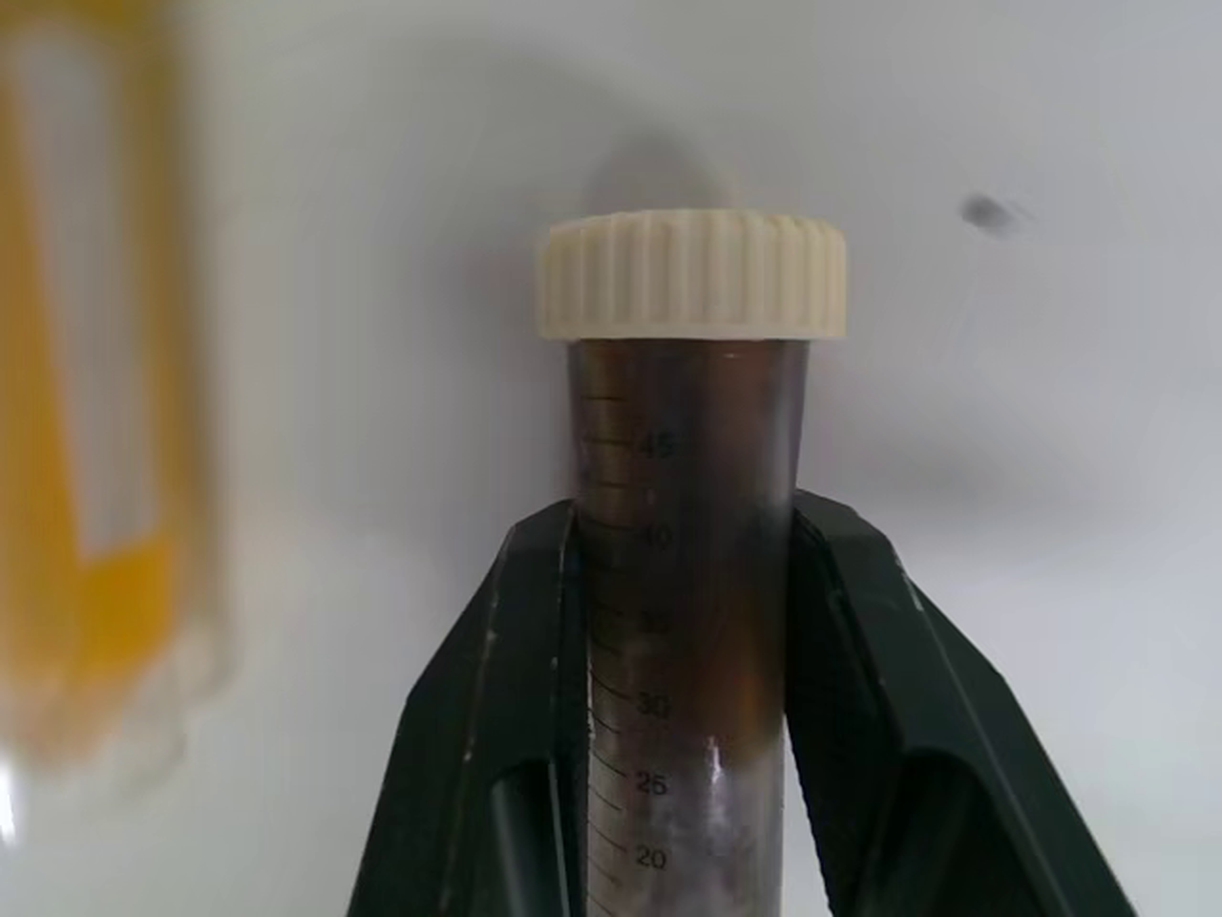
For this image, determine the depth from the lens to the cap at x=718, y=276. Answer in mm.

I'd say 72 mm.

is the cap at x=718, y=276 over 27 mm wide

no

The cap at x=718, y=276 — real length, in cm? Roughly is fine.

3 cm end to end.

